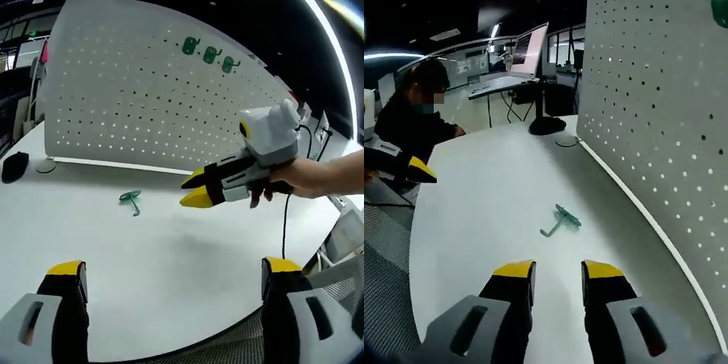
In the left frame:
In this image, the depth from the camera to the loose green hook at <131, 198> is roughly 0.28 m.
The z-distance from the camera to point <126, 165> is 0.37 m.
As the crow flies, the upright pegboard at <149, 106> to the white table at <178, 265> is 0.31 m.
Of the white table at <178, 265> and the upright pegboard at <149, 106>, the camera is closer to the white table.
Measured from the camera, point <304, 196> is 0.20 m away.
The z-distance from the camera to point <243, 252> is 0.27 m.
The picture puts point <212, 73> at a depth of 0.30 m.
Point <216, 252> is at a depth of 0.25 m.
